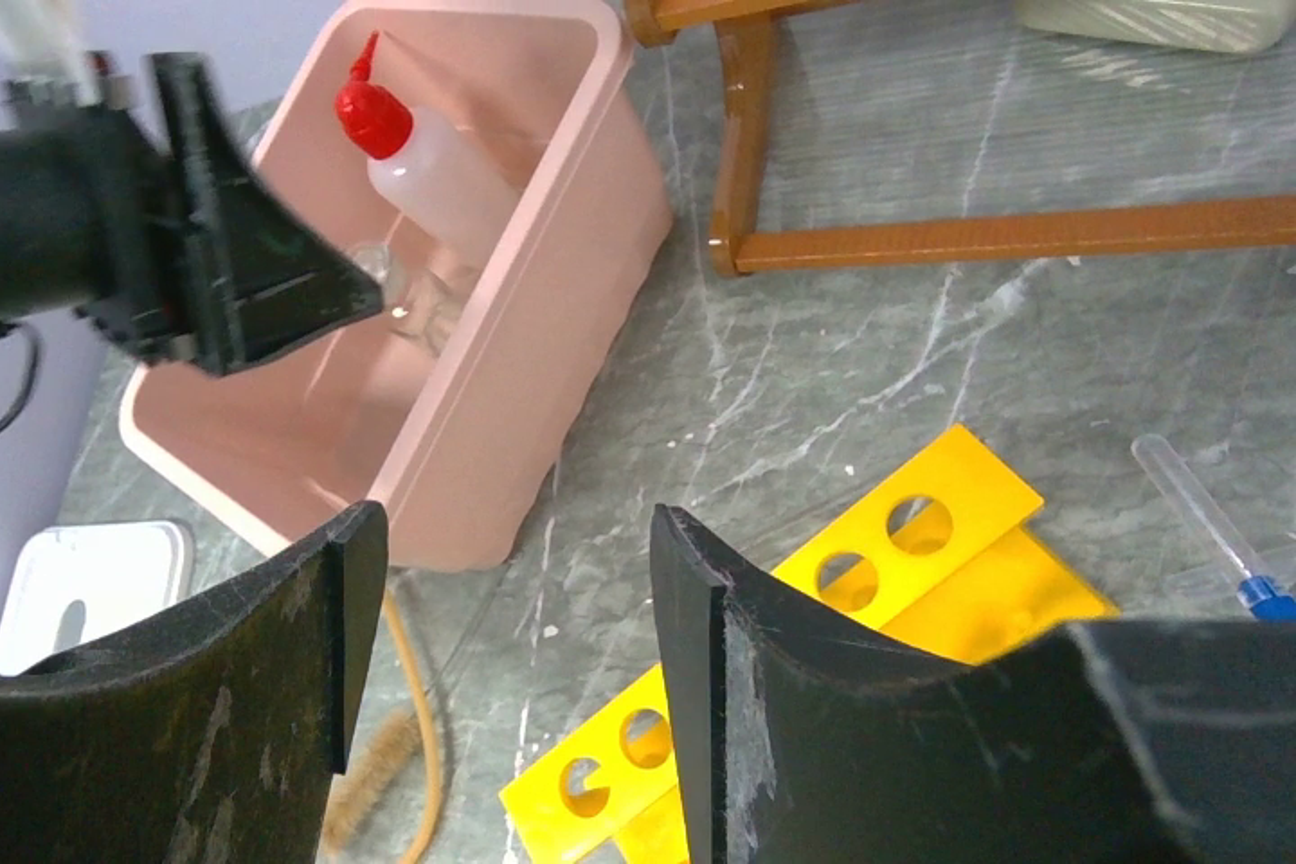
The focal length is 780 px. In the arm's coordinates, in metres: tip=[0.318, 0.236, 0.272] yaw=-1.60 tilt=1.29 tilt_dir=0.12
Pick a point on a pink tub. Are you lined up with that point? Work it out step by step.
Pink tub: pixel (456, 450)
Going straight down, the gripper lands at: (805, 654)
Error right in the image ≈ -0.123 m
Error up in the image ≈ 0.086 m
Image right, in the arm's axes = (cos(yaw), sin(yaw)) = (cos(-1.60), sin(-1.60)) = (-0.029, -1.000)
Image up, in the arm's axes = (-sin(yaw), cos(yaw)) = (1.000, -0.029)
Move = error right × image right + error up × image up = -0.123 × (-0.029, -1.000) + 0.086 × (1.000, -0.029) = (0.090, 0.121) m
Goal = tip + move = (0.318, 0.236) + (0.090, 0.121) = (0.408, 0.357) m
Length of the move = √(0.090² + 0.121²) = 0.151 m
Lined up (within 0.02 m)? 0.151 ≥ 0.02, so no
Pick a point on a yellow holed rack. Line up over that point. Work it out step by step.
Yellow holed rack: pixel (922, 575)
Going straight down, the gripper lands at: (805, 654)
Error right in the image ≈ 0.061 m
Error up in the image ≈ 0.015 m
Image right, in the arm's axes = (cos(yaw), sin(yaw)) = (cos(-1.60), sin(-1.60)) = (-0.029, -1.000)
Image up, in the arm's axes = (-sin(yaw), cos(yaw)) = (1.000, -0.029)
Move = error right × image right + error up × image up = 0.061 × (-0.029, -1.000) + 0.015 × (1.000, -0.029) = (0.013, -0.061) m
Goal = tip + move = (0.318, 0.236) + (0.013, -0.061) = (0.331, 0.175) m
Length of the move = √(0.013² + (-0.061)²) = 0.062 m
Lined up before moving (within 0.02 m)? 0.062 ≥ 0.02, so no
